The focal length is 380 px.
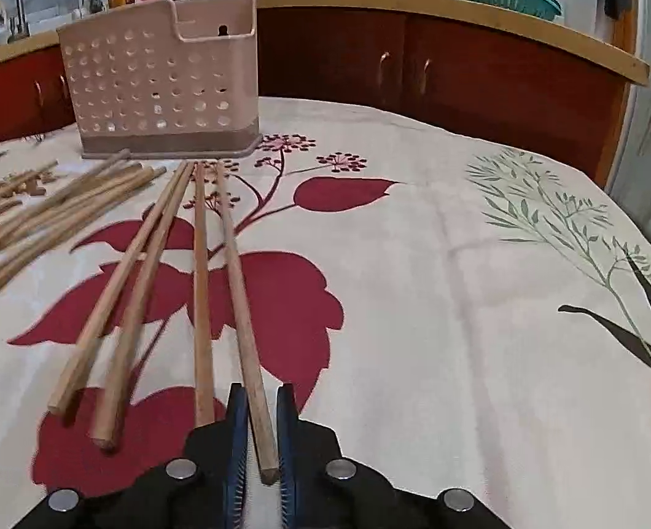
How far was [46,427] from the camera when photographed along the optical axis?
10.3cm

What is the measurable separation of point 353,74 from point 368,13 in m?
0.131

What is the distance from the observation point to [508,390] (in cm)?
13.8

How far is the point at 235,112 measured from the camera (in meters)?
0.291

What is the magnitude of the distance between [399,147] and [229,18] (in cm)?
20.0

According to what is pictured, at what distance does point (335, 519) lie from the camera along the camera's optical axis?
6.3 centimetres

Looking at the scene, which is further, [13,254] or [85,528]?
[13,254]

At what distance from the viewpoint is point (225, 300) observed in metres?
0.167

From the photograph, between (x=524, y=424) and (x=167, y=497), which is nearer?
(x=167, y=497)

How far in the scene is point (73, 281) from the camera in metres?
0.169

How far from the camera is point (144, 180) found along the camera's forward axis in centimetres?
25.9

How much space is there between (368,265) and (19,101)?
932 millimetres

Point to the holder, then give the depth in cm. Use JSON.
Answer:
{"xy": [164, 85], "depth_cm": 26.9}

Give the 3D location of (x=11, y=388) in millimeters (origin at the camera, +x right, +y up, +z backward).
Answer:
(-131, -50, -113)

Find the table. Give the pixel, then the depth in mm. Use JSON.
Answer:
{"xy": [508, 287], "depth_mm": 193}

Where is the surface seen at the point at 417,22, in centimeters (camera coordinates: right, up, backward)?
(17.7, 42.1, -55.0)

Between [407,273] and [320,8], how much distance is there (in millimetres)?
676

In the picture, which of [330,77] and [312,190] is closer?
[312,190]

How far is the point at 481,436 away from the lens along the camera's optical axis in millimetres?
121
